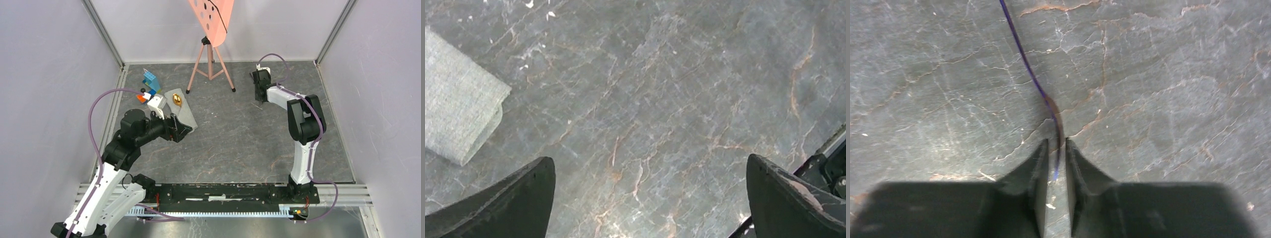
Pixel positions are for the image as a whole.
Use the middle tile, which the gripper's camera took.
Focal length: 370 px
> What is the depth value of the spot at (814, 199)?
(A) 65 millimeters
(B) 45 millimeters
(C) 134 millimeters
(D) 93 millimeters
D
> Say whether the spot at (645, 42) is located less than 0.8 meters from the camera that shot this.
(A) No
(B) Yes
B
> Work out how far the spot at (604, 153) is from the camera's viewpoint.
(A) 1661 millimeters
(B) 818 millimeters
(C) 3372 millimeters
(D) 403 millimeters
D
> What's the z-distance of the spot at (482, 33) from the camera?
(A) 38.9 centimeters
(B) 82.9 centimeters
A
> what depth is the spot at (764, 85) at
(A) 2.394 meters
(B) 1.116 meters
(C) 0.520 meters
C
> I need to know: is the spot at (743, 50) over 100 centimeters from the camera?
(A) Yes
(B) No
B
